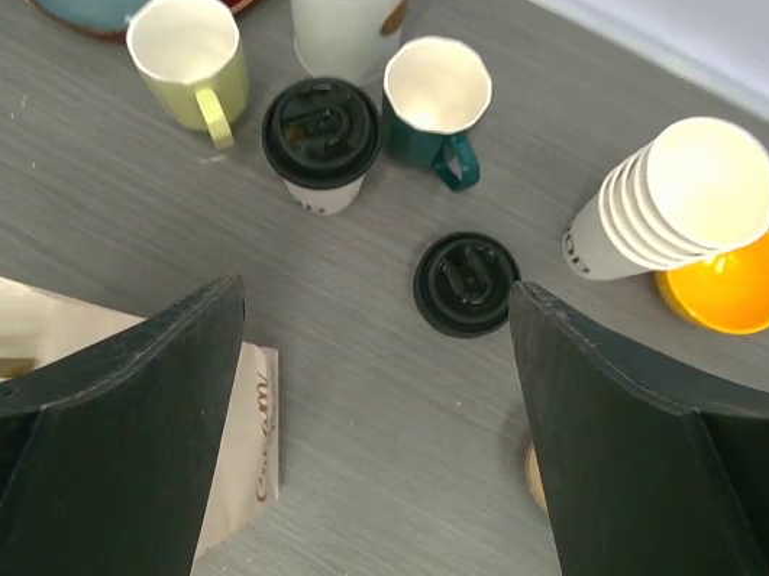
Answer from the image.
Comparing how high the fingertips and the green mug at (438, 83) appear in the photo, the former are lower.
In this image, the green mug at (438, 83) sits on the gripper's right.
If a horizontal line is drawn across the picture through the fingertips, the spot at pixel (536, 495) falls below it.
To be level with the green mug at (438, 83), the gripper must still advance 293 millimeters.
